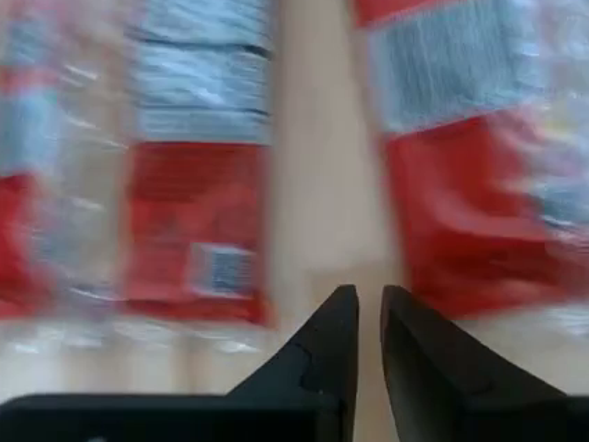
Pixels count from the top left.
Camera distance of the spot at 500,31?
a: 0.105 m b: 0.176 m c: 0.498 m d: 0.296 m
a

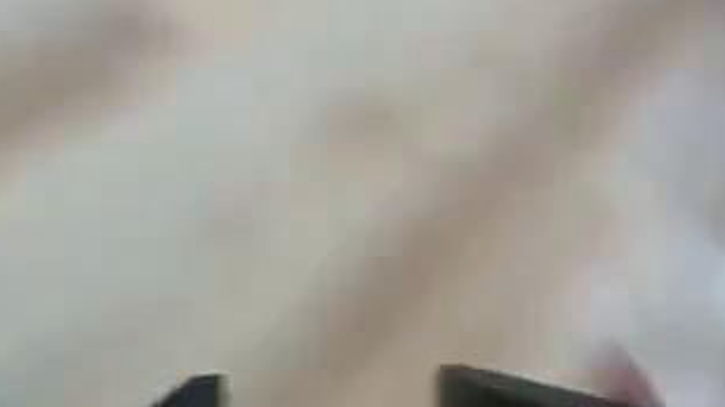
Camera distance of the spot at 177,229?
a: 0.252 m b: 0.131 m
a

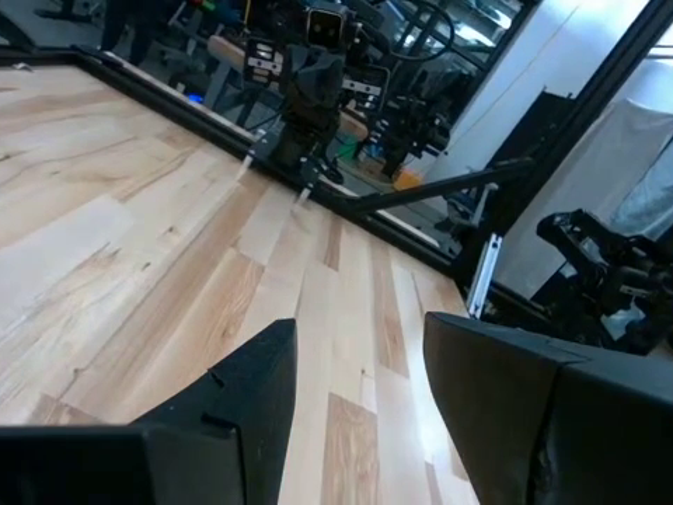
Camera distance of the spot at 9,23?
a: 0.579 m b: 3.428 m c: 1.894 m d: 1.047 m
a

